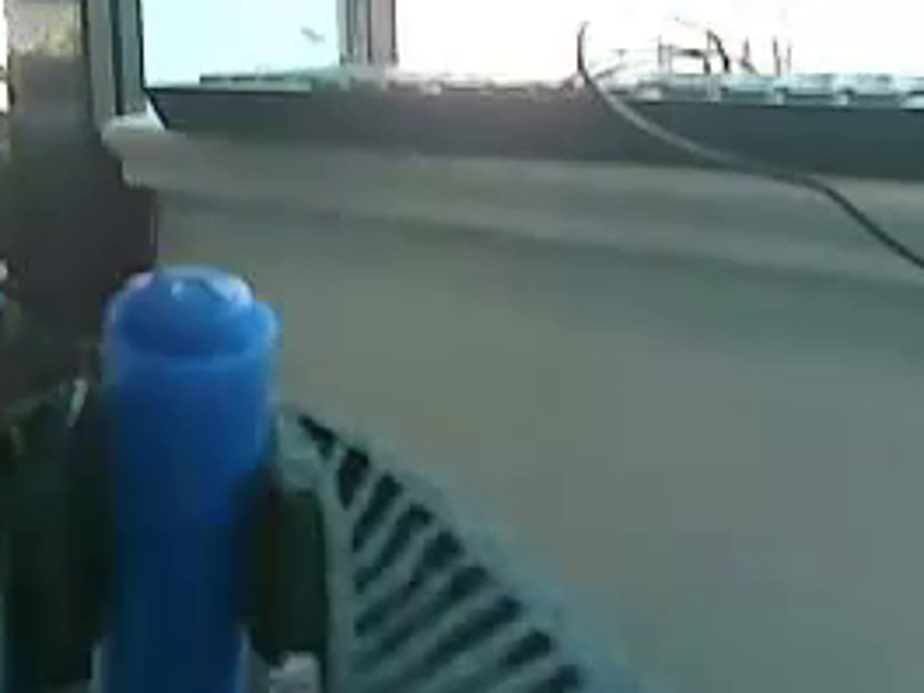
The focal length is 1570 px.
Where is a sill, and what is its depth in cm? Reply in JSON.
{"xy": [635, 211], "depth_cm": 51.0}
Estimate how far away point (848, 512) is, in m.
0.500
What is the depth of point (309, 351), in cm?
70.0
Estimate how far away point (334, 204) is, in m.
0.632
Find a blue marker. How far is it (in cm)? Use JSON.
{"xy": [194, 334], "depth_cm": 11.9}
